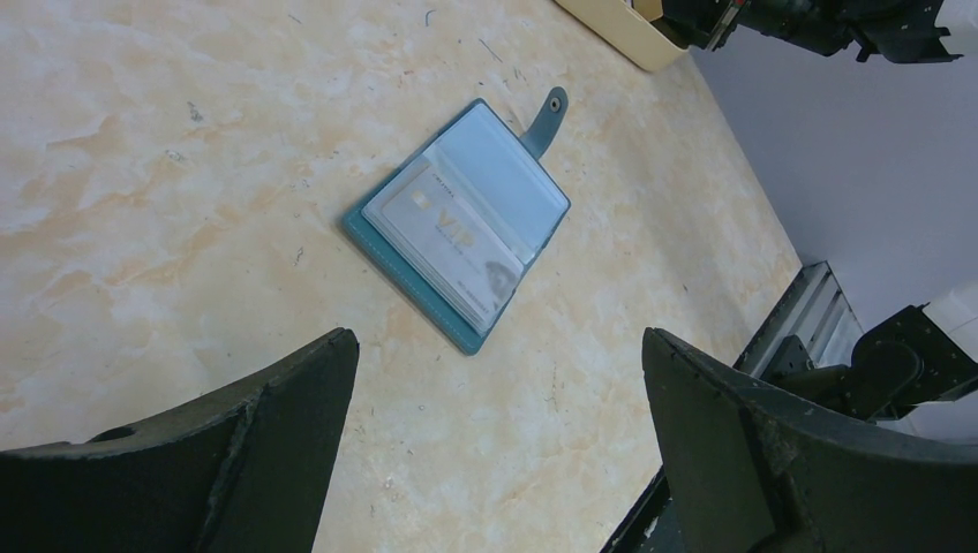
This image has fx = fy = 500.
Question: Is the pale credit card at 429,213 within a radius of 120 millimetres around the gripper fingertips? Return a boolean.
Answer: false

